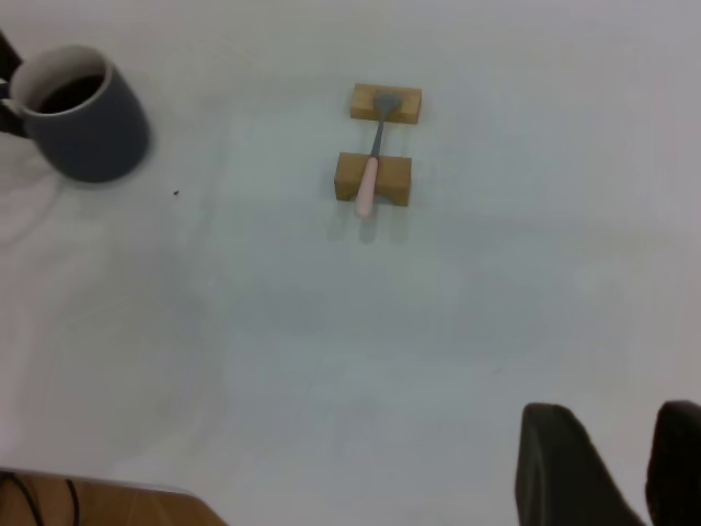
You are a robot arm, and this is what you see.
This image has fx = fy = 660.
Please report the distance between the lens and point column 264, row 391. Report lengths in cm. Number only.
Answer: 48.6
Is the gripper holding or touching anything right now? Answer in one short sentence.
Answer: No, the dark fingers at the lower right aren't holding or touching anything.
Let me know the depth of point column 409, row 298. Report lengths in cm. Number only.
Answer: 51.6
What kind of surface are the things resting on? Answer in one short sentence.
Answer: They are on a smooth, pale, slightly shiny tabletop.
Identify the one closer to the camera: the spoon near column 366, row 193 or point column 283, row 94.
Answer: spoon near column 366, row 193
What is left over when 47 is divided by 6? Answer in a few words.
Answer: A remainder of 5
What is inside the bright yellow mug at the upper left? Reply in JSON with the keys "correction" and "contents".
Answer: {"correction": "The mug is dark grey on the outside, not bright yellow.", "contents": "It looks dark inside, but it isn't clear whether it holds anything."}
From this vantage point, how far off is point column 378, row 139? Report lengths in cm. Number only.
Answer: 58.8
